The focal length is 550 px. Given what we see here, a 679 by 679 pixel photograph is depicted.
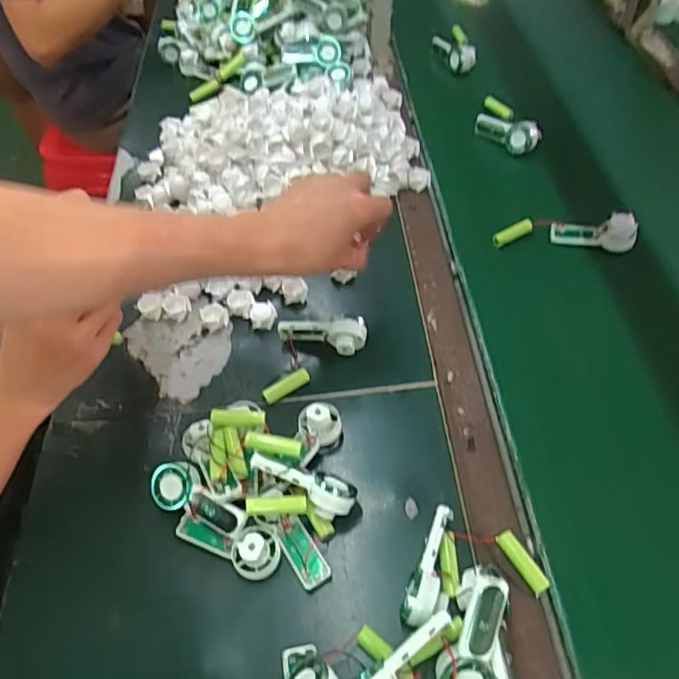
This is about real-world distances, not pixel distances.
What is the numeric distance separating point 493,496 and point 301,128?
0.501 m

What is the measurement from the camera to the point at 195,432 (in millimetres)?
514

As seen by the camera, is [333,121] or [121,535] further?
[333,121]

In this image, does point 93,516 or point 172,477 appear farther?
point 93,516

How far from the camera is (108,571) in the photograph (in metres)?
0.517

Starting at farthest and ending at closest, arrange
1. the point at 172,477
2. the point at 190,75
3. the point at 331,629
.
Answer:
the point at 190,75 > the point at 172,477 > the point at 331,629

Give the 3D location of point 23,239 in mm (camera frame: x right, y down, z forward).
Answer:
(-176, -56, 307)

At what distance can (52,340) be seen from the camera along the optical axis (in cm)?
43.4

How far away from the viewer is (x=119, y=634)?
1.620 ft

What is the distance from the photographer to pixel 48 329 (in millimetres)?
427

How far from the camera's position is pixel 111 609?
504mm

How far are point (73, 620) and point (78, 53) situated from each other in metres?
1.053

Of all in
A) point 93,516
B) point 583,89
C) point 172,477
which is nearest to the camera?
point 172,477

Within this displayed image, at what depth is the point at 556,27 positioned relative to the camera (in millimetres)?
1244

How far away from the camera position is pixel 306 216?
1.513 ft

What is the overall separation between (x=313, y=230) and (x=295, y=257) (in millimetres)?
28

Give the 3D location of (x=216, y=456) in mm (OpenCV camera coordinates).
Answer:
(-108, 102, 482)

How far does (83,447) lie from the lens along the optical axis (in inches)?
21.85

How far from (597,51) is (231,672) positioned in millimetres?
1327

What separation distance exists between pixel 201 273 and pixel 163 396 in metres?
0.210

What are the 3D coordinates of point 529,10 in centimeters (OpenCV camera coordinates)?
(44.5, -77.1, 129.3)

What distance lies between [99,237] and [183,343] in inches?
10.97

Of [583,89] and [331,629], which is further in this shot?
[583,89]
